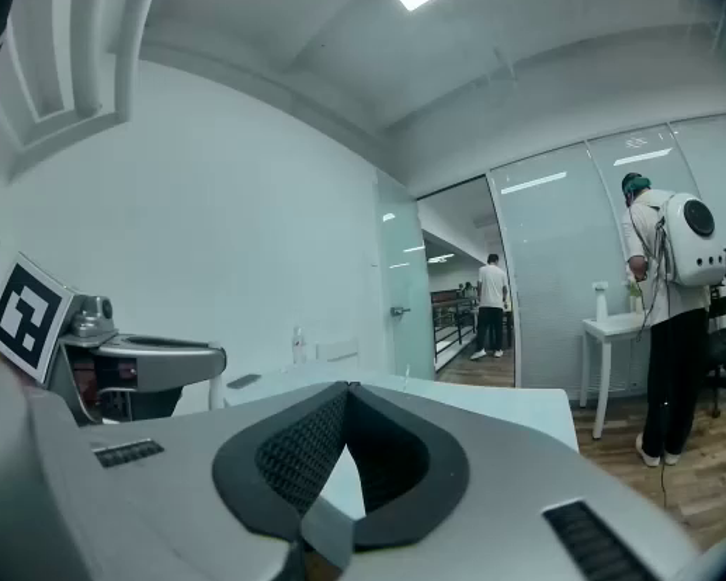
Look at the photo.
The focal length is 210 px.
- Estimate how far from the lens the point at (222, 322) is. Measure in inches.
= 33.9
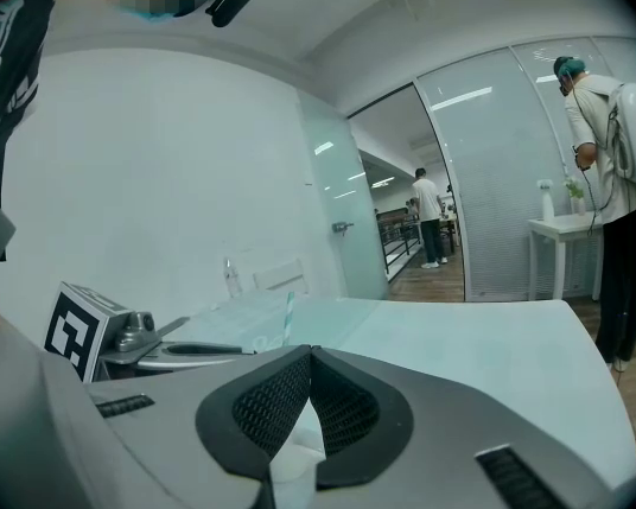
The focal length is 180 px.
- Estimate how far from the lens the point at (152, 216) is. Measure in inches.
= 24.7
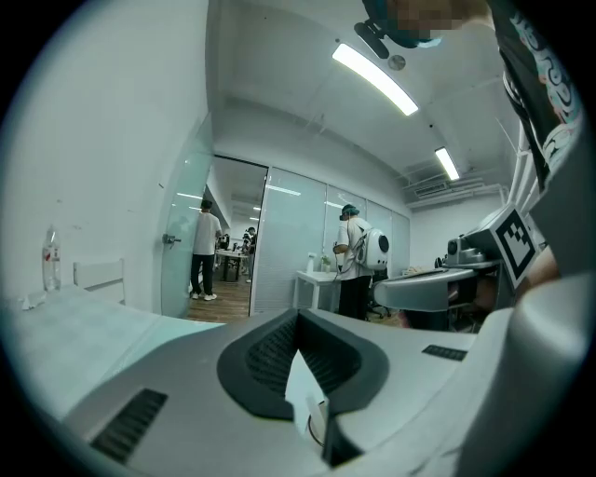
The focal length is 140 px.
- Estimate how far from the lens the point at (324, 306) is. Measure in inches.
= 89.2
